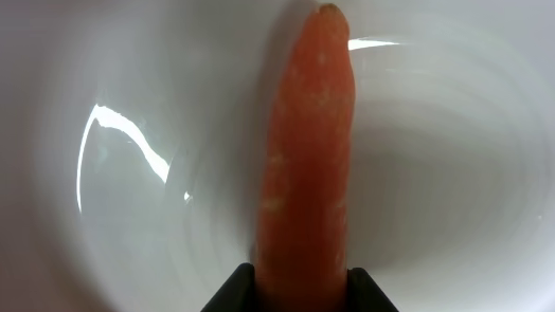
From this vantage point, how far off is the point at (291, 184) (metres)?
Approx. 0.080 m
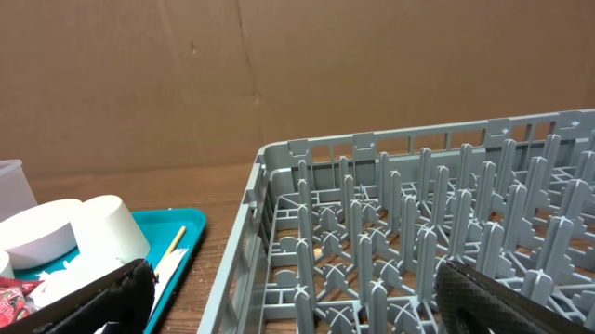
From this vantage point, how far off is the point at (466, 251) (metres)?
Approx. 0.311 m
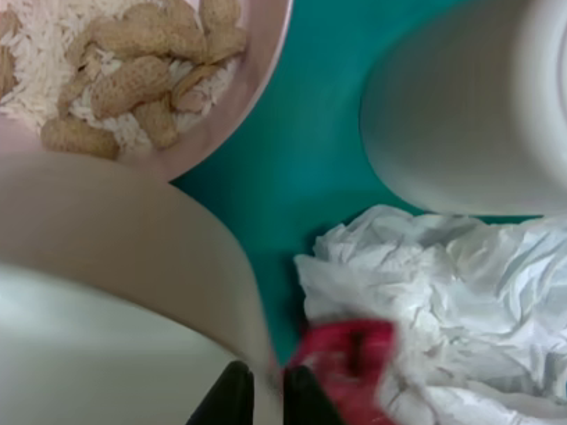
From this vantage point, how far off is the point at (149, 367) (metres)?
Approx. 0.134 m
